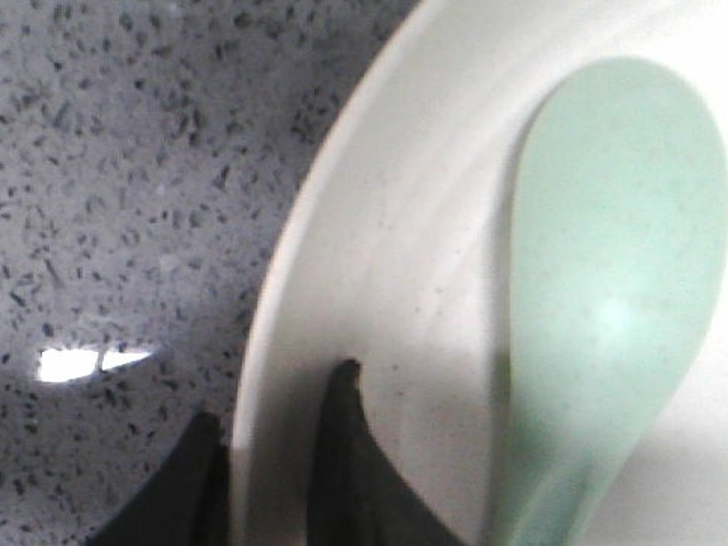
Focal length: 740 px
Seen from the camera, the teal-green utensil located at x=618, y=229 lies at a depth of 133 mm.
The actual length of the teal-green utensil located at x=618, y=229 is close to 82 mm.
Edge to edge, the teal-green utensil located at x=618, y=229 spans 35 mm.
